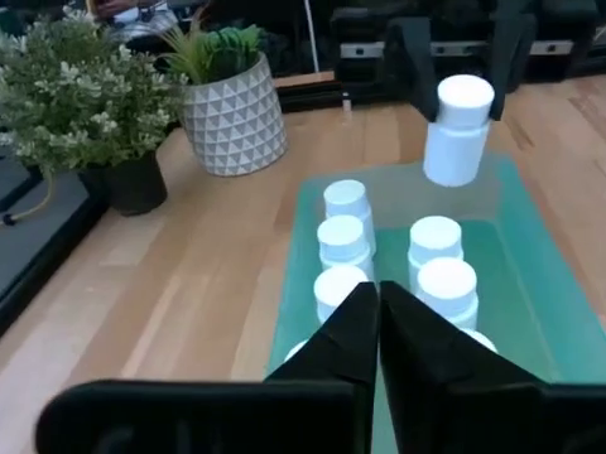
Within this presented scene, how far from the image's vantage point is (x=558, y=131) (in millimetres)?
486

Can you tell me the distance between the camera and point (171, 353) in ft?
1.142

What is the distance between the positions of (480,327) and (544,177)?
221mm

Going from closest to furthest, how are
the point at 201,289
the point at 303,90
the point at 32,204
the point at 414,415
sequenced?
the point at 414,415 < the point at 201,289 < the point at 303,90 < the point at 32,204

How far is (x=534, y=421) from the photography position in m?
0.036

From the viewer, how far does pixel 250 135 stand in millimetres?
530

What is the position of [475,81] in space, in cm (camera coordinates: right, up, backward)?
(11.1, 9.4, -25.4)

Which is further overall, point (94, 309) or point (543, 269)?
point (94, 309)

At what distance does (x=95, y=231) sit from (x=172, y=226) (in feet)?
0.342

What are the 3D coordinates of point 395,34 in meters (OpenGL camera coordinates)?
(0.066, 0.137, -0.287)

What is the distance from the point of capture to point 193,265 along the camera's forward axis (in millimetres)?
433

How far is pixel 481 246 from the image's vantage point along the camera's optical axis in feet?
1.191

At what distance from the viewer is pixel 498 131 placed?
1.693ft

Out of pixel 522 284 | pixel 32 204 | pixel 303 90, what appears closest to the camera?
pixel 522 284

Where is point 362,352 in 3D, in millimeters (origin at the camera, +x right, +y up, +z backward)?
(10, -21, -66)

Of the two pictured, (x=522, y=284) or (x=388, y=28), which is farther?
(x=522, y=284)

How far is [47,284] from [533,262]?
48.2 cm

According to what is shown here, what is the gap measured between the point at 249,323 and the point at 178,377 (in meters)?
0.069

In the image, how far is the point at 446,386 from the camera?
0.189 feet

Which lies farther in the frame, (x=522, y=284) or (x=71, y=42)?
(x=71, y=42)

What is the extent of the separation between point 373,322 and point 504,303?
0.914ft

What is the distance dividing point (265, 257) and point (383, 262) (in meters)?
0.119

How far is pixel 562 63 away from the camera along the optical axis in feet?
0.978
